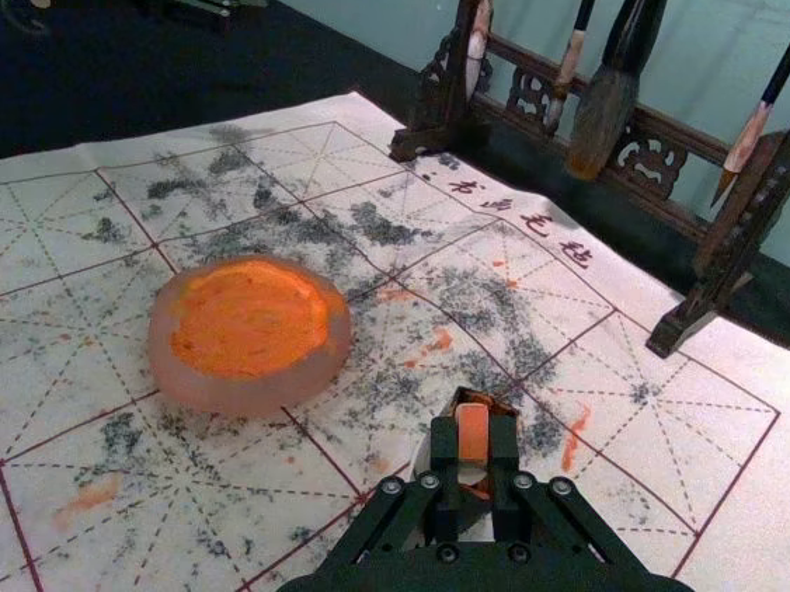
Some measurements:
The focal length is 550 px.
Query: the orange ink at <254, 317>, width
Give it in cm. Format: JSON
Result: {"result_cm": 7.3}
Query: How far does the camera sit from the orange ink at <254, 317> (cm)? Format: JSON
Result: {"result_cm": 27.0}
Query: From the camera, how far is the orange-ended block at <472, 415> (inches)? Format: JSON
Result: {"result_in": 6.1}
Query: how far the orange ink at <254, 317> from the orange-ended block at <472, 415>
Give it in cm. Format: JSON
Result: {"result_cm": 15.4}
